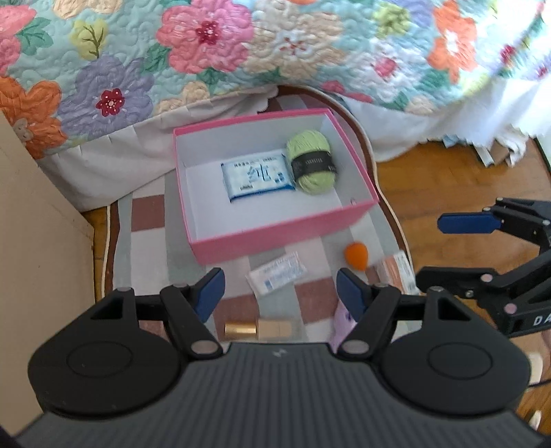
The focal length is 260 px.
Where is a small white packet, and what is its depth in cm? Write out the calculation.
Position in the image: (277, 277)
Opposite edges: (251, 287), (301, 263)
Apparent size = sqrt((301 - 251)**2 + (287 - 263)**2) = 55 px
Physical size ~ 8.7 cm
Depth = focal length * physical size / apparent size = 260 * 8.7 / 55 = 41.1 cm
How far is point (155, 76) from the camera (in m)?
0.336
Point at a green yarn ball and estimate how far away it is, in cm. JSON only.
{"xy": [312, 162], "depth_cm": 43.2}
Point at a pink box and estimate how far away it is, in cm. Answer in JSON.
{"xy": [282, 238], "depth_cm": 38.1}
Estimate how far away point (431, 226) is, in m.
0.510
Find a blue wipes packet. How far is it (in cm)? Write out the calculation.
Position in the image: (258, 179)
Opposite edges: (224, 181), (287, 169)
Apparent size = sqrt((287 - 224)**2 + (181 - 169)**2) = 64 px
Physical size ~ 11.9 cm
Depth = focal length * physical size / apparent size = 260 * 11.9 / 64 = 48.3 cm
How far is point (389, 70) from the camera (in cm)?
35.6
